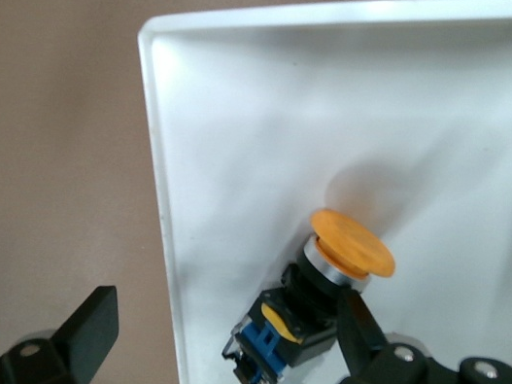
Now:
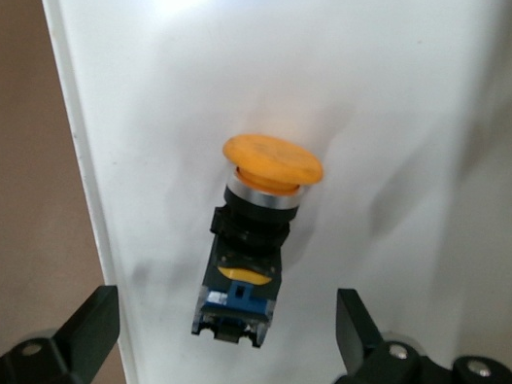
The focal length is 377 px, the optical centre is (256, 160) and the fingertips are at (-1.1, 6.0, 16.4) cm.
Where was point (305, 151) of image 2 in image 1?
[380, 244]
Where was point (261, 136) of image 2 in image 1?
[344, 217]
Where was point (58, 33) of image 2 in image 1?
[156, 131]
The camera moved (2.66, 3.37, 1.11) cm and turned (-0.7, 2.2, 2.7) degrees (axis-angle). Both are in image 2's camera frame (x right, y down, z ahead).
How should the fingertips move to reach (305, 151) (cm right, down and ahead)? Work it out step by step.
Match in image 1: (380, 244)
Lens distortion: small
Without the rotation = (380, 244) rotated by (0.7, -2.2, -2.7) degrees = (368, 233)
Shift in y = 233 - 151 = 82 px
Pixels from centre = 233 - 160 = 73 px
Depth = (focal length · move down - pixels from centre · move ahead) / shift = (377 · 3.37 - 73 · 1.11) / 82 = (1270.49 - 81.03) / 82 = 1189.46 / 82 = 14.5 cm
Right of the camera = (x - centre x) · depth / focal length = (305 - 256) · 14.5 / 377 = 1.9 cm
Down from the camera = (y - centre y) · depth / focal length = (151 - 160) · 14.5 / 377 = -0.3 cm
Offset = (right, down, depth) - fingertips = (1.9, -0.3, 14.5) - (-1.1, 6.0, 16.4) = (3.0, -6.3, -1.9) cm
Between the fingers? no
